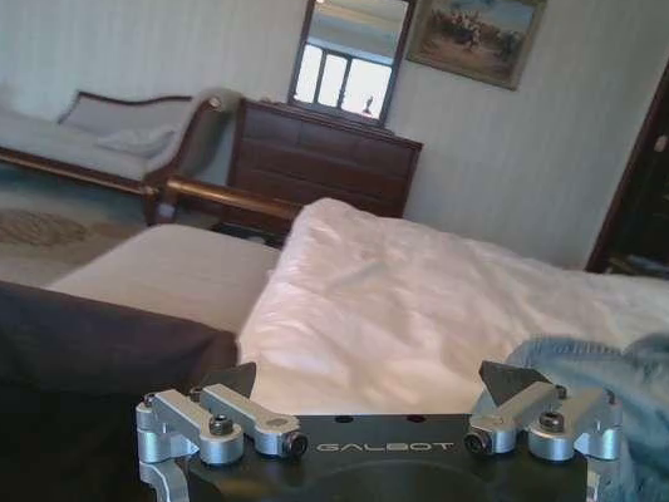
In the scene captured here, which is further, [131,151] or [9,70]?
[9,70]

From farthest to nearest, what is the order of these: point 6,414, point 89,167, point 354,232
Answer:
1. point 89,167
2. point 354,232
3. point 6,414

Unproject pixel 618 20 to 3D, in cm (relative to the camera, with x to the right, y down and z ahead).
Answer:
(195.5, -158.7, 336.6)

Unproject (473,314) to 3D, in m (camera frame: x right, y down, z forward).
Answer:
(0.261, 0.118, 0.918)

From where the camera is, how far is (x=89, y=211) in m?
3.011

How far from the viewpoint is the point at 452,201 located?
3694 millimetres

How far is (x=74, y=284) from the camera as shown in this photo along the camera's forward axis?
1.069 metres

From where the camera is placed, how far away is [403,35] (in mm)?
3363

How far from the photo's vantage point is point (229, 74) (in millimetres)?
3467

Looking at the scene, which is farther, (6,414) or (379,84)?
(379,84)

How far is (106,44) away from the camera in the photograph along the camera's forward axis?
3.423 metres

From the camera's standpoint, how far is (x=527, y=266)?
5.021 ft

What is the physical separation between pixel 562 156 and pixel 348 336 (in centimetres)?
345.5

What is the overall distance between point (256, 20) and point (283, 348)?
3.281 meters

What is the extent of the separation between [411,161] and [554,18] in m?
1.469

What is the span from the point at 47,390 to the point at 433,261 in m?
0.913

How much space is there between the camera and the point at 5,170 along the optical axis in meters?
3.381

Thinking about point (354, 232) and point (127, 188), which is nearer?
point (354, 232)

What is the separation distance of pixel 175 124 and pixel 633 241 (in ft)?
10.889

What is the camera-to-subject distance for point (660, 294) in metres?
1.483

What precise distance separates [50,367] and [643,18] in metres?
4.110

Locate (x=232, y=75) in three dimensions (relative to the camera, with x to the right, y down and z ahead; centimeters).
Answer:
(-70.4, -122.0, 347.0)

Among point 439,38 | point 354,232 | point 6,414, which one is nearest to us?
point 6,414
